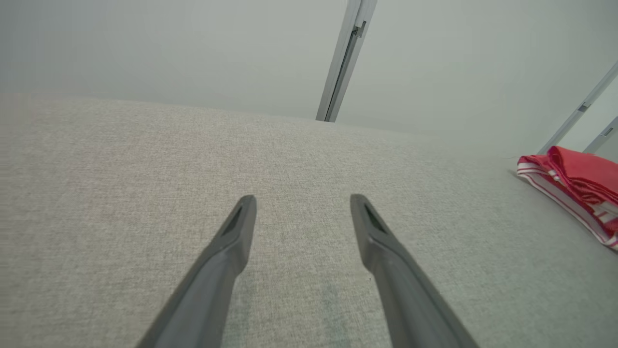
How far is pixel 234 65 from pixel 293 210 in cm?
49.0

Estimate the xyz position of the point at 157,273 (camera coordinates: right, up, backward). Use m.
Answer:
(-0.081, -0.047, -0.123)

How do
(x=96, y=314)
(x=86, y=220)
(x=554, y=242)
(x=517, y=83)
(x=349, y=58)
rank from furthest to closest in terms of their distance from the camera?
1. (x=517, y=83)
2. (x=349, y=58)
3. (x=554, y=242)
4. (x=86, y=220)
5. (x=96, y=314)

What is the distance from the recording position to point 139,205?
0.15 m

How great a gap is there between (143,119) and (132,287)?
0.649 ft

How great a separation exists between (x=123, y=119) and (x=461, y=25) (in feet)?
2.55

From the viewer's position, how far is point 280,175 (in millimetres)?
214

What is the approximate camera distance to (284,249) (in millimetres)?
153

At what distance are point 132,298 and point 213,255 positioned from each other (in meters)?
0.07

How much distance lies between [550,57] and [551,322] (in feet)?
3.17

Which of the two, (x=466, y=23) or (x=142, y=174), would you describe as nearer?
(x=142, y=174)

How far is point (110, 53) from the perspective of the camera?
46.3cm

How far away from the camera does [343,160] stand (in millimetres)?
265

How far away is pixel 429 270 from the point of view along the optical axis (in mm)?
168

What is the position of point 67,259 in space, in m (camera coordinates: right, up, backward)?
(-0.126, -0.039, -0.117)

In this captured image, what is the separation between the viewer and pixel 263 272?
13.8cm

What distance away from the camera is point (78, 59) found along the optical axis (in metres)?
0.45

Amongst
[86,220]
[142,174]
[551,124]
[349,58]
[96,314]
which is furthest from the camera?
[551,124]

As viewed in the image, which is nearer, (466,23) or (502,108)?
(466,23)

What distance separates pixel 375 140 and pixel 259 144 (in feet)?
0.58

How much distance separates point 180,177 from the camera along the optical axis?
0.18m

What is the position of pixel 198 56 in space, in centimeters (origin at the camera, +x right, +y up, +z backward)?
(-24.4, 28.1, -51.0)

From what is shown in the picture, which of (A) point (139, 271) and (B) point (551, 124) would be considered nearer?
(A) point (139, 271)
